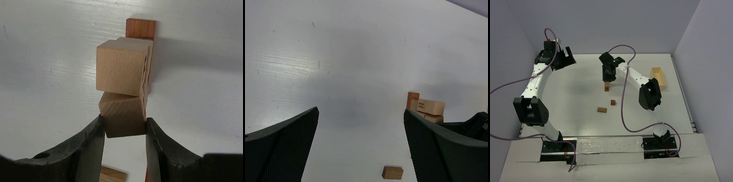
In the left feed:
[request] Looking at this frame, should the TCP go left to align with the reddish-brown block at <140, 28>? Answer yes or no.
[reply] no
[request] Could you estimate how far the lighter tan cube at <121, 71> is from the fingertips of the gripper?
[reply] approximately 4.4 cm
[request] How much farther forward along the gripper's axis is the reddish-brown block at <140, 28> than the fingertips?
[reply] approximately 9.8 cm
